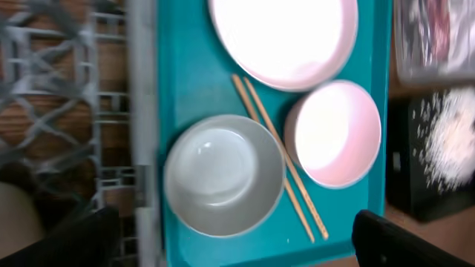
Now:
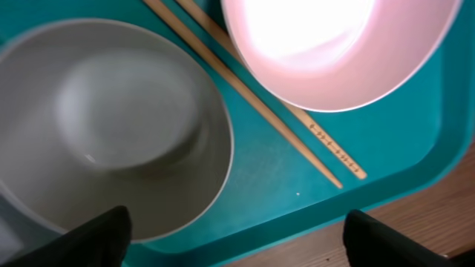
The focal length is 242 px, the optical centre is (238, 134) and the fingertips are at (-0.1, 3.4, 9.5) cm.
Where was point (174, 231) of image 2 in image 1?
[227, 236]
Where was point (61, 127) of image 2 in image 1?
[183, 162]
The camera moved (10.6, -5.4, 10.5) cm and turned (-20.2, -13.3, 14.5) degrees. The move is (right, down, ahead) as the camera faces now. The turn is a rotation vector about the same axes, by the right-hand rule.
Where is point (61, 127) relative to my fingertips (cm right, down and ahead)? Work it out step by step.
Match in image 1: (183, 162)
Lens distortion: small
Corrected for the turn = (183, 162) rotated by (20.2, 13.3, -14.5) degrees = (237, 82)
Parallax in x = 237 - 61 = 176 px
Pixels from centre = 237 - 238 = -1 px
Depth = (focal length * move right - pixels from centre * move ahead) / parallax = (242 * 10.6 - (-1) * 10.5) / 176 = (2565.2 - (-10.5)) / 176 = 2575.7 / 176 = 14.6 cm
Right of the camera = (x - centre x) * depth / focal length = (61 - 238) * 14.6 / 242 = -10.7 cm
Down from the camera = (y - centre y) * depth / focal length = (127 - 134) * 14.6 / 242 = -0.4 cm
Offset = (right, down, depth) - fingertips = (-10.7, -0.4, 14.6) - (-0.1, 3.4, 9.5) = (-10.6, -3.8, 5.1) cm
Is that point where the fingertips would close? no
